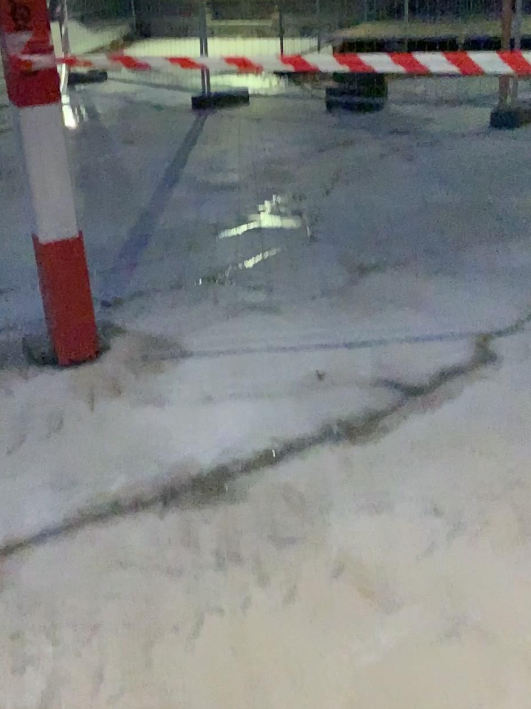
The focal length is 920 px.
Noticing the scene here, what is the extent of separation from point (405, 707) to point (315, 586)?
431mm

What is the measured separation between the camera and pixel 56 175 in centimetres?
333

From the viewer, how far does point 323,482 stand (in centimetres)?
278

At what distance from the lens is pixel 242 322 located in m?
3.97

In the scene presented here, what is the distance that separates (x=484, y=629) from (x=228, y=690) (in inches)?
23.8

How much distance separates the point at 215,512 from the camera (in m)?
2.65

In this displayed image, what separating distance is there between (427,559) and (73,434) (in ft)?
4.17

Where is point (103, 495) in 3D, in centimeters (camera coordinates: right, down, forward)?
(-48, 41, 273)

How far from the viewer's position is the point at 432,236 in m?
4.99

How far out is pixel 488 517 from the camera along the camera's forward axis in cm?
258

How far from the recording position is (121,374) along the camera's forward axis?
352cm

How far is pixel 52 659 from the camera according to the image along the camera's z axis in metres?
2.13

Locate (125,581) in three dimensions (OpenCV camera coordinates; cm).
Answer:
(-36, 58, 238)

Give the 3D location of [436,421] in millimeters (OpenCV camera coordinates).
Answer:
(567, 221, 3103)

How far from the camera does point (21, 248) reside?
4909 millimetres
